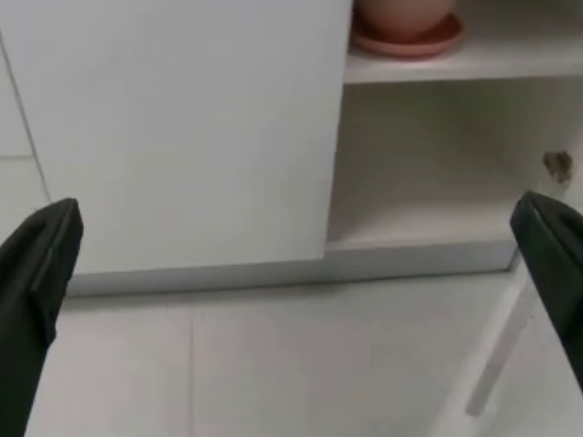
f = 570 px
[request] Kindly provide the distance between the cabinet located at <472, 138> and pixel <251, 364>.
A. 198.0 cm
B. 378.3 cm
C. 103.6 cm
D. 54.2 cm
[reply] D
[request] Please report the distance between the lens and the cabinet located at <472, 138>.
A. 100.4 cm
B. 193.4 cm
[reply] A
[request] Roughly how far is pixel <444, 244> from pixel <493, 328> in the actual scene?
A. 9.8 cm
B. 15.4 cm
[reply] B
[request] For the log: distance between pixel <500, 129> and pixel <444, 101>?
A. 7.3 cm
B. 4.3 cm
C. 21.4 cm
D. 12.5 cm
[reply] D
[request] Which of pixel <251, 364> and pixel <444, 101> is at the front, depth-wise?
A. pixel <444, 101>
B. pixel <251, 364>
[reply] B
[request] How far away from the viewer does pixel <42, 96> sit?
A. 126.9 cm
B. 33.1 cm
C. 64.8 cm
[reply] C
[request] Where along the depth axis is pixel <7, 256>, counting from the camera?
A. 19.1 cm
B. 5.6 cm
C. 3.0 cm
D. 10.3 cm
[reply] D
